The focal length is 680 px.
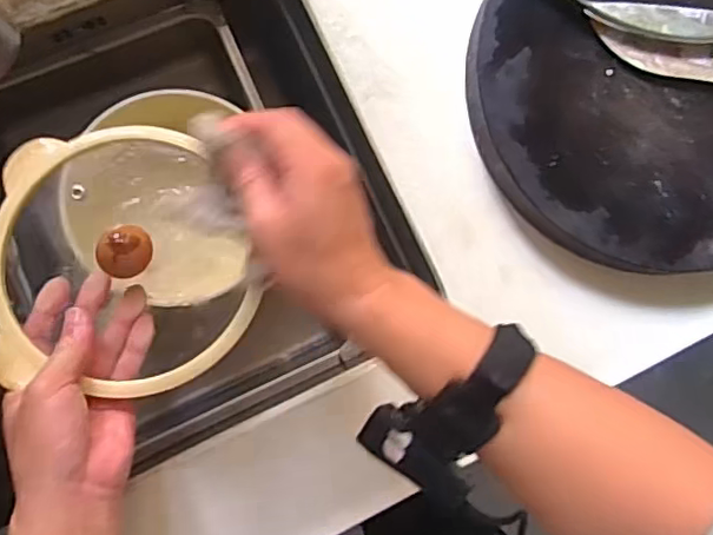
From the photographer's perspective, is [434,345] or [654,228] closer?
[434,345]

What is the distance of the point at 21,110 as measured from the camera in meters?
0.625

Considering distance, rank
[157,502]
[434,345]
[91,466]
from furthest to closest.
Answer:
[157,502] → [91,466] → [434,345]

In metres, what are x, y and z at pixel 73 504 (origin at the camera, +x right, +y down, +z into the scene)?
(-0.163, 0.135, 0.402)

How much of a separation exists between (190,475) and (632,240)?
386mm

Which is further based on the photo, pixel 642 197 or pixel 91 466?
pixel 642 197

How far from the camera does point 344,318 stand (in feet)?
1.252

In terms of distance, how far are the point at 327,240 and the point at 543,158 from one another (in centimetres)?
24.0

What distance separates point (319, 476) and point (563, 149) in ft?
1.045

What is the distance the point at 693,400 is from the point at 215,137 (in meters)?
1.157

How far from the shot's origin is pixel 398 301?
0.388m

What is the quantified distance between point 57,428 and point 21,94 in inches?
14.19

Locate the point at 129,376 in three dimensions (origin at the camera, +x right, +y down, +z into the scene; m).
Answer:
(-0.156, 0.073, 0.469)

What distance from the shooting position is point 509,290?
1.862ft

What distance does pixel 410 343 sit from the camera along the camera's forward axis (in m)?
0.377

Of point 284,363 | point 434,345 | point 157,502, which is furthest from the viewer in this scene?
point 284,363

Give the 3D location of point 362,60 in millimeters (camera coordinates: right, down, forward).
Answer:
(5, -175, 556)

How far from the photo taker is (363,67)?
556 mm

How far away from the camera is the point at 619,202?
0.534 m

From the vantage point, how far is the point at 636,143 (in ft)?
1.780

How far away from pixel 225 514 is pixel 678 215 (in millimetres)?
418

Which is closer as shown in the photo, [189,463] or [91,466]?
[91,466]

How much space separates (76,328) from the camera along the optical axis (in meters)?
0.449
